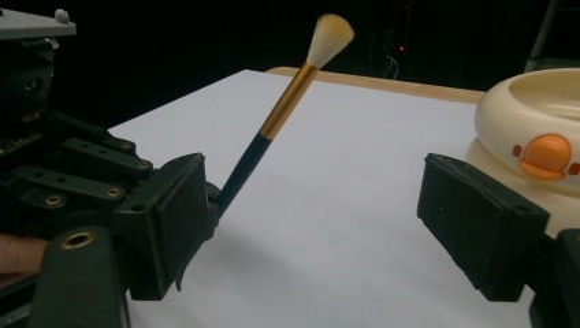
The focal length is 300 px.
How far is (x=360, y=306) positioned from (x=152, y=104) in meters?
1.104

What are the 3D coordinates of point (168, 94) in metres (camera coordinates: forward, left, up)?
(1.135, 0.459, 0.269)

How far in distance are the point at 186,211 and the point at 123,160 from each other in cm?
9.3

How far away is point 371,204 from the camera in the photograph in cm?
24.8

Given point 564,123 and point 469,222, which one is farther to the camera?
point 564,123

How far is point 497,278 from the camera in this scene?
0.071 meters

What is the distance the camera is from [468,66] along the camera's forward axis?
1.446 metres

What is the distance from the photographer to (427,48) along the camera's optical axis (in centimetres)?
164.0

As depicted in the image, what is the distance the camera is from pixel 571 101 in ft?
0.607

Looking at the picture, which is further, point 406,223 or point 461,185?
point 406,223

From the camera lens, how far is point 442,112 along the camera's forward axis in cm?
36.6

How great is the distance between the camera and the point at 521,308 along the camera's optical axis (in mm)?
163

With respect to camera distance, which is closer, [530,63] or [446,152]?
[446,152]

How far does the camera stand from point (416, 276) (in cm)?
18.8

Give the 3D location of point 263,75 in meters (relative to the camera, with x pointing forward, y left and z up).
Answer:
(0.566, 0.048, 0.170)

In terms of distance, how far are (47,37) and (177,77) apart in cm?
108.9

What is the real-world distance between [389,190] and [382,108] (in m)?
0.173
